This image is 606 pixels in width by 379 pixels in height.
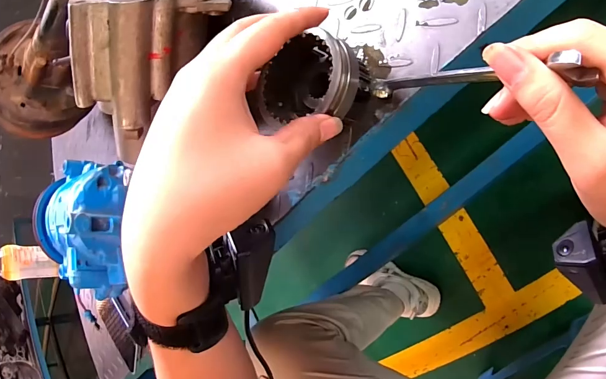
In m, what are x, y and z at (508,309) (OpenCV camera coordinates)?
(0.484, 0.286, 0.779)

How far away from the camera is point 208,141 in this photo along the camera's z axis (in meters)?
0.158

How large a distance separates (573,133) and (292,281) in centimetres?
115.1

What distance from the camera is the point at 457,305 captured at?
2.848ft

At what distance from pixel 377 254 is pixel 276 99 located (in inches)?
21.15

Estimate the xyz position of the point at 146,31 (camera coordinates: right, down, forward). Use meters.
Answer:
(-0.111, -0.108, 0.232)

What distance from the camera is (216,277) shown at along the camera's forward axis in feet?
0.726

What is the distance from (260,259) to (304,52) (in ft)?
0.484

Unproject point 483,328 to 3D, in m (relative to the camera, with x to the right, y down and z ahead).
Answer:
(0.436, 0.343, 0.815)

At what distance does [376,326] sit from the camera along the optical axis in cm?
71.2

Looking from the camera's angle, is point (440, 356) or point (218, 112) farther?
point (440, 356)

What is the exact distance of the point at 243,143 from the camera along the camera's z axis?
0.163 metres

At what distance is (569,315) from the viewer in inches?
27.93

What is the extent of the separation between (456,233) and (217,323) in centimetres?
78.5

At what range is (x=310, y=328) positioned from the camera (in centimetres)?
59.2

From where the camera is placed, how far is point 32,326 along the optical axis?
163.1cm

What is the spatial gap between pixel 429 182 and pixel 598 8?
2.017ft

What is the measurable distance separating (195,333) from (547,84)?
211 millimetres

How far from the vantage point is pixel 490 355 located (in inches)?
32.41
